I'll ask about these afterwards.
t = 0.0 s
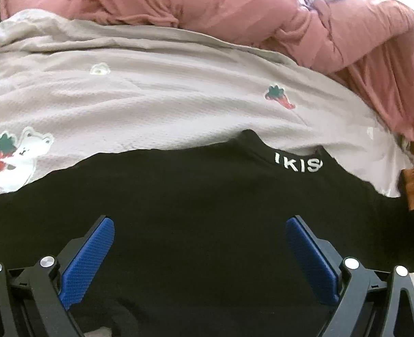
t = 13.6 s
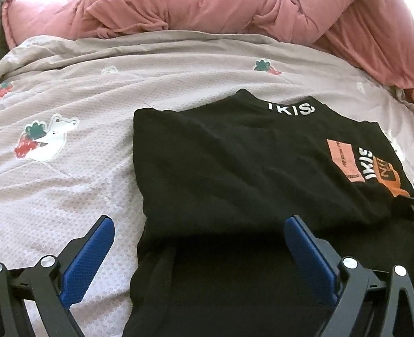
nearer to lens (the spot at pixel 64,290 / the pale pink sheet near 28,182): spot at pixel 64,290
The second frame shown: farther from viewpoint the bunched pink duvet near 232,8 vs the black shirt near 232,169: bunched pink duvet
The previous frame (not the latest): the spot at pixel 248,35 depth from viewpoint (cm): 37.4
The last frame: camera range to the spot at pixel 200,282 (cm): 12.5
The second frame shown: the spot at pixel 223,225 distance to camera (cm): 14.1
